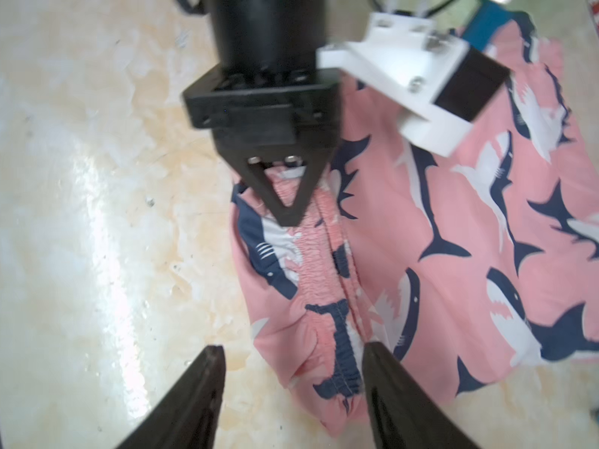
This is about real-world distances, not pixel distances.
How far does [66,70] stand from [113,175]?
8.0 cm

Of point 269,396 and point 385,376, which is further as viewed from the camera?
point 269,396

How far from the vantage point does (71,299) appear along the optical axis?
16.4 centimetres

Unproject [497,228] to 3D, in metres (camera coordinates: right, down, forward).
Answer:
(0.196, 0.004, 0.257)

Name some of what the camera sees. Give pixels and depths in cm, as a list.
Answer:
- shorts (474,253): 24.6 cm

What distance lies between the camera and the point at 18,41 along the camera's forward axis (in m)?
0.170

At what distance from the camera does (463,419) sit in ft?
0.790

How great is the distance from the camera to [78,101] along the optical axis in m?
0.178

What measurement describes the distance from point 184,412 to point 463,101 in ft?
0.541

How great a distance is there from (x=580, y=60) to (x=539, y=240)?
0.980 feet

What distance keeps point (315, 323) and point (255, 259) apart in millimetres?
61

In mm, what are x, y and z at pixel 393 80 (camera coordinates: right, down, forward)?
(45, -65, 123)

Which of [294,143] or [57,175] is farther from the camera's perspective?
[57,175]

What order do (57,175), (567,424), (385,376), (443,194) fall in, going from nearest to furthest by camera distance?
(385,376) → (57,175) → (443,194) → (567,424)

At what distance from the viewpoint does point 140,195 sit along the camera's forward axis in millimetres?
184

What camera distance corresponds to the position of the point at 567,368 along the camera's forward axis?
0.286 metres

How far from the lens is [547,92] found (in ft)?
1.028

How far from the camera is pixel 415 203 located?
239mm
